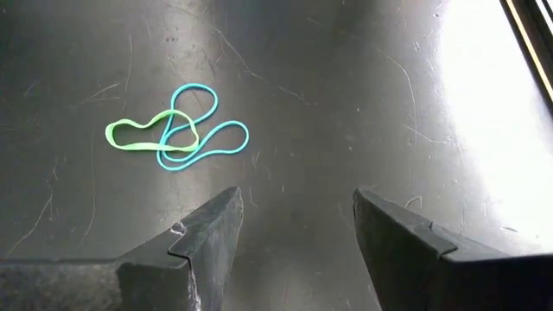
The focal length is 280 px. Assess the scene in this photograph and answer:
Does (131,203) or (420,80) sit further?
(420,80)

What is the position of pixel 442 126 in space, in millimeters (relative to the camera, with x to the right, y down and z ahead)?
(151, -27, 252)

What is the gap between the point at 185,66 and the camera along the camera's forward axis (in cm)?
24.6

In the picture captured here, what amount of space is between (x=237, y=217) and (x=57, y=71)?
0.786 feet

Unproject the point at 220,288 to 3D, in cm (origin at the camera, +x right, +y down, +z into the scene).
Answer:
(-1.6, 3.8, 8.1)

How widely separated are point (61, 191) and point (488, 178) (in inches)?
13.84

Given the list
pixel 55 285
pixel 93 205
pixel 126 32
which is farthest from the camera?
pixel 126 32

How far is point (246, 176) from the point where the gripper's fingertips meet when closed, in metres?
0.120

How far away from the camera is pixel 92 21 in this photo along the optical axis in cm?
25.3

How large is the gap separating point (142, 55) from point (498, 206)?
334 millimetres

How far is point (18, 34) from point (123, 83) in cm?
10.5

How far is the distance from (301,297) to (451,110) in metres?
0.211

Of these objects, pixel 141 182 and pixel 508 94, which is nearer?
pixel 141 182

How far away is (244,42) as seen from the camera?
0.259 meters

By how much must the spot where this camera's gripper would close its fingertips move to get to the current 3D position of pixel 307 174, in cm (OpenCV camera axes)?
(1.5, -0.4, 12.0)

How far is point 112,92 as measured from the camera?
0.234 meters

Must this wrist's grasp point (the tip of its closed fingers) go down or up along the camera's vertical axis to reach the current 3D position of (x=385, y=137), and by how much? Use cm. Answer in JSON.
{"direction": "up", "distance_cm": 3.5}

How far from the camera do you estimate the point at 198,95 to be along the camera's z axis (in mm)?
239

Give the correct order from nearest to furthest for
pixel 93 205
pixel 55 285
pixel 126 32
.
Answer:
pixel 55 285
pixel 93 205
pixel 126 32

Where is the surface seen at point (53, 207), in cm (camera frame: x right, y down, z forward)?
(-16.9, 3.9, 21.1)

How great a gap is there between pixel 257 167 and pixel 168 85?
104 mm

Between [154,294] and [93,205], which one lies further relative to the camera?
[93,205]

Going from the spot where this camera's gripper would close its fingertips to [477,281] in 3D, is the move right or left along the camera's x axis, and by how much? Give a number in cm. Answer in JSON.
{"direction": "right", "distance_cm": 2.5}

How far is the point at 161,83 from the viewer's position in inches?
9.45

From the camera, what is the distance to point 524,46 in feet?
0.941

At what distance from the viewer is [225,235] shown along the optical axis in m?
0.082

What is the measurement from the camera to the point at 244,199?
22.0cm
